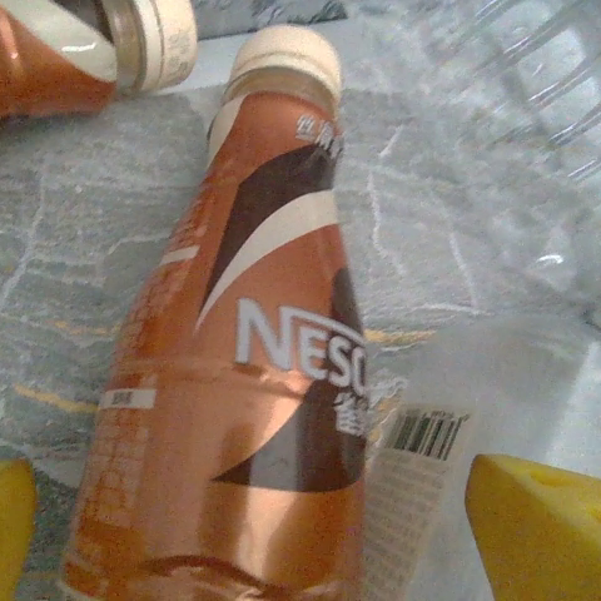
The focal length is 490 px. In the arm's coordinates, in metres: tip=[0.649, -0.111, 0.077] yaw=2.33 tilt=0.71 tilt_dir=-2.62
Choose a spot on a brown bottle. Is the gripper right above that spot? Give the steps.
Brown bottle: at (236, 377)
Going straight down, the gripper lands at: (248, 486)
Error right in the image ≈ -0.005 m
Error up in the image ≈ 0.019 m
Image right, in the arm's axes = (cos(yaw), sin(yaw)) = (cos(2.33), sin(2.33)) = (-0.688, 0.725)
Image up, in the arm's axes = (-sin(yaw), cos(yaw)) = (-0.725, -0.688)
Move = error right · image right + error up · image up = -0.005 · (-0.688, 0.725) + 0.019 · (-0.725, -0.688) = (-0.010, -0.017) m
Goal = tip + move = (0.649, -0.111) + (-0.010, -0.017) = (0.639, -0.128) m
Length of the move = √((-0.010)² + (-0.017)²) = 0.01972 m
Lined up (within 0.02 m)? 0.01972 < 0.02, so yes
